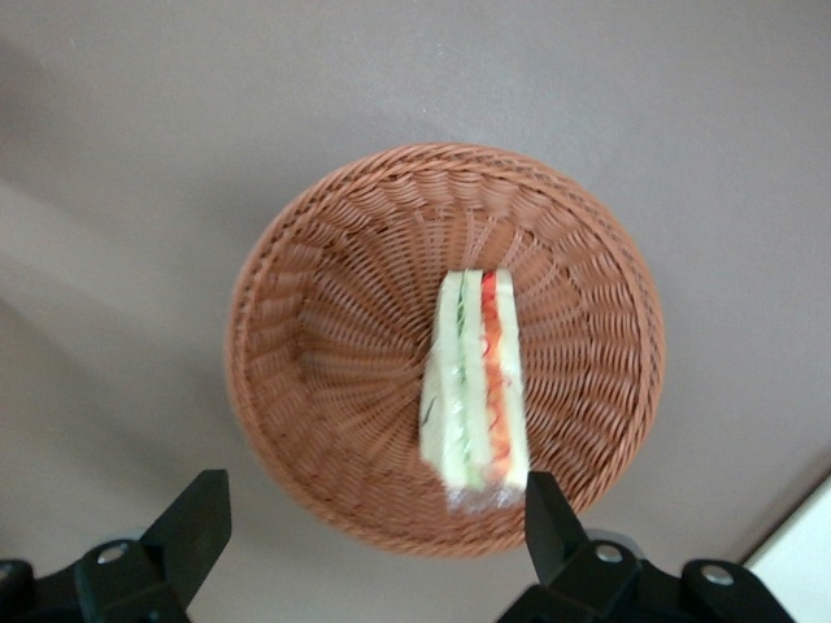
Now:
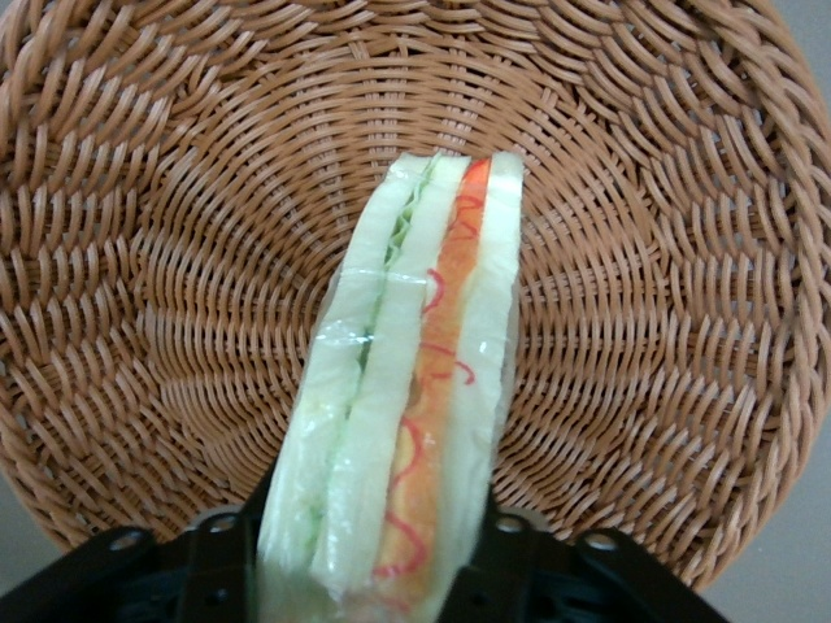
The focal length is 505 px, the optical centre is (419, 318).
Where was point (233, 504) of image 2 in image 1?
[356, 460]
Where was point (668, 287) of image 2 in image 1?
[588, 328]
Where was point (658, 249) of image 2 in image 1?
[581, 308]
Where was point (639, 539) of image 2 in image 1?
[581, 462]
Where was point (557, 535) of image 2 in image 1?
[540, 466]
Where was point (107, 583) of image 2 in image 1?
on the gripper
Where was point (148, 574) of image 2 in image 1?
on the gripper
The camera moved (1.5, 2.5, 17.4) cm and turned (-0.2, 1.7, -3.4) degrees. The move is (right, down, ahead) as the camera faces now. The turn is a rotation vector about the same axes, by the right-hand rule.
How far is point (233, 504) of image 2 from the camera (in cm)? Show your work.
In image 1: (356, 460)
Lens distortion: small
Corrected for the turn = (356, 460) rotated by (0.2, -1.7, 3.4) degrees = (332, 454)
Shift in x = 332 - 233 = 99 px
Pixels from centre = 332 - 419 = -87 px
Depth = (focal length · move right - pixels from centre · move ahead) / shift = (505 · 1.5 - (-87) · 17.4) / 99 = (757.5 - (-1513.8)) / 99 = 2271.3 / 99 = 22.9 cm
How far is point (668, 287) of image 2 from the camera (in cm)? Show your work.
In image 1: (588, 328)
Lens distortion: small
Corrected for the turn = (588, 328) rotated by (0.2, -1.7, 3.4) degrees = (571, 336)
Shift in x = 571 - 668 = -97 px
Pixels from centre = 571 - 419 = 152 px
Depth = (focal length · move right - pixels from centre · move ahead) / shift = (505 · 1.5 - 152 · 17.4) / (-97) = (757.5 - 2644.8) / (-97) = -1887.3 / (-97) = 19.5 cm
